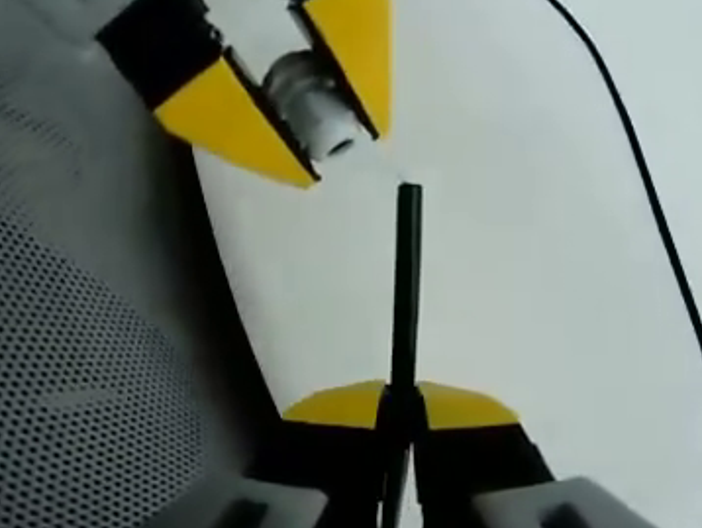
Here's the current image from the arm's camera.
Using depth, how far is the surface at <453, 250> from the surface at <640, 234> (m)? Digits only.
Answer: 0.156
Using depth, how far is the surface at <340, 126> from the surface at <191, 511> (m)? Digits only.
Answer: 0.095
Using depth, how far is the surface at <291, 424> from the surface at <436, 207> (m)? Digits only.
Answer: 0.171
